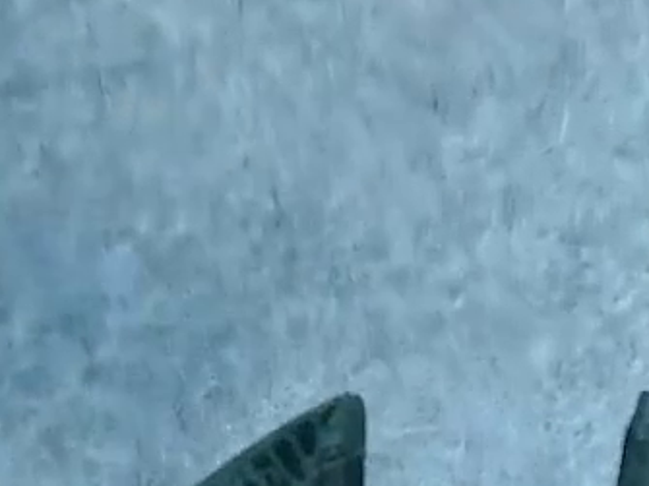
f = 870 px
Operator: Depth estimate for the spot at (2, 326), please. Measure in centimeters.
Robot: 20.6 centimeters, roughly.
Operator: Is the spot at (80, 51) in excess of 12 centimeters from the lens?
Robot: Yes.
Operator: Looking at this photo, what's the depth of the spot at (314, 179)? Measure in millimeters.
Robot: Around 196 millimeters.
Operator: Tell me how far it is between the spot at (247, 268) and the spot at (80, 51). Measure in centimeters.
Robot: Just about 6.1 centimeters.
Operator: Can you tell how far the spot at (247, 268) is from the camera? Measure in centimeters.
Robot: Its depth is about 19.9 centimeters.
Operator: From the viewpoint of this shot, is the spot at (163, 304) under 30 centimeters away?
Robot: Yes.
